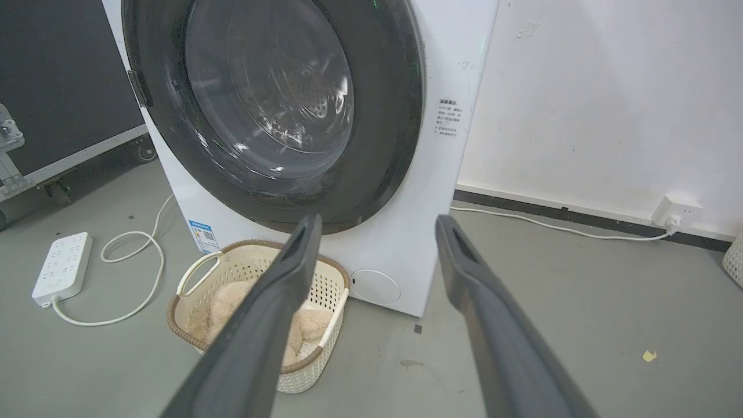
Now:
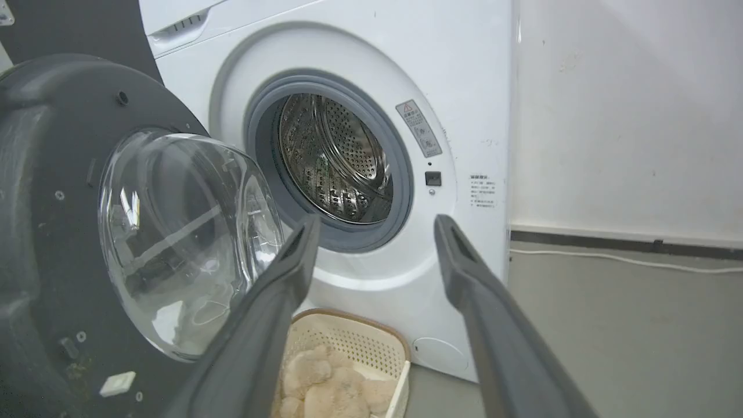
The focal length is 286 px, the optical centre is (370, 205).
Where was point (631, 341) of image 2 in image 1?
[534, 285]
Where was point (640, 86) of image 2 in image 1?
[579, 65]
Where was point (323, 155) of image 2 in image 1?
[269, 82]
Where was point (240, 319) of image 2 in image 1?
on the gripper
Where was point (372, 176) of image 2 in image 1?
[322, 115]
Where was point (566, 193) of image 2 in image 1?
[499, 157]
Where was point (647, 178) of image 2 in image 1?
[566, 152]
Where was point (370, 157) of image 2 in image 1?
[321, 93]
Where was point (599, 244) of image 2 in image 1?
[517, 207]
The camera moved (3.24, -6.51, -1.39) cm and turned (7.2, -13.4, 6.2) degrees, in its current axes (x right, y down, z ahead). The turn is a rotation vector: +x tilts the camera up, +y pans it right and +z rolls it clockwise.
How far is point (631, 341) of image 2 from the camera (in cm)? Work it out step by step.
Match in image 1: (534, 285)
Lens distortion: too large to triangulate
Estimated depth ≈ 61.2 cm
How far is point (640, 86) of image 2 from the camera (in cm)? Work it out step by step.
Match in image 1: (579, 65)
Lens distortion: too large to triangulate
Estimated depth ≈ 64.2 cm
